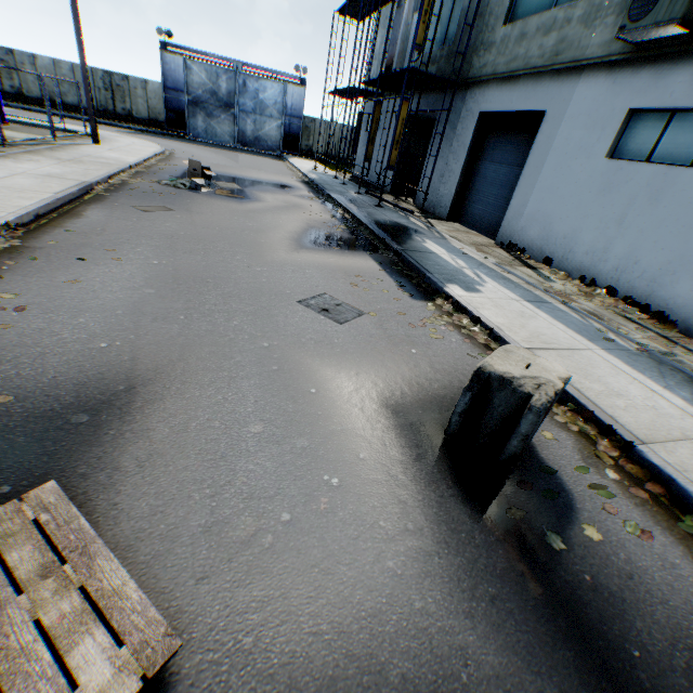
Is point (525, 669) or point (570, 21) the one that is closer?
point (525, 669)

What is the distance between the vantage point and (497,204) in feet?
41.3

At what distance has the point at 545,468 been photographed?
131 inches

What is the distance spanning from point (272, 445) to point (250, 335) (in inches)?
73.7

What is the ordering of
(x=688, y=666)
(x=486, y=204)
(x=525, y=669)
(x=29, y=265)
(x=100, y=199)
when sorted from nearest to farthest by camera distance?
(x=525, y=669) → (x=688, y=666) → (x=29, y=265) → (x=100, y=199) → (x=486, y=204)

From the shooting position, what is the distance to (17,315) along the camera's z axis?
390cm

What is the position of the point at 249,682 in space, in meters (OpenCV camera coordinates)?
(-0.47, 1.65, 1.70)

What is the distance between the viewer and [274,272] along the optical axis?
6.51 metres

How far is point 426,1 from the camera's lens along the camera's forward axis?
11.5 meters

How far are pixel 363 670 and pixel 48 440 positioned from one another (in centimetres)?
268

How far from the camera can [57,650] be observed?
1674mm

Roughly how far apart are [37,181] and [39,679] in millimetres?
10504

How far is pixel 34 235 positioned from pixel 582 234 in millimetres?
12065

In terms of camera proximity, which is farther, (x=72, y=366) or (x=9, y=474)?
(x=72, y=366)

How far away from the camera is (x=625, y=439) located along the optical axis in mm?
3684

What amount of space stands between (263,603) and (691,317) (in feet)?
30.0

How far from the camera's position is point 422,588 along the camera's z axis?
2215 millimetres

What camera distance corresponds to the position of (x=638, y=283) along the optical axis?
310 inches

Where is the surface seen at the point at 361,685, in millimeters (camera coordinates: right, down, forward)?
(74, 1727, 1763)

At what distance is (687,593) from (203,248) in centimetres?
786

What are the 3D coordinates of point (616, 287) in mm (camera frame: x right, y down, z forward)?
(6481, -1416, 8312)

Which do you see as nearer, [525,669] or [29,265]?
[525,669]

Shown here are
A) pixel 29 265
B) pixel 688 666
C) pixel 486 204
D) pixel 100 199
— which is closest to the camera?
pixel 688 666
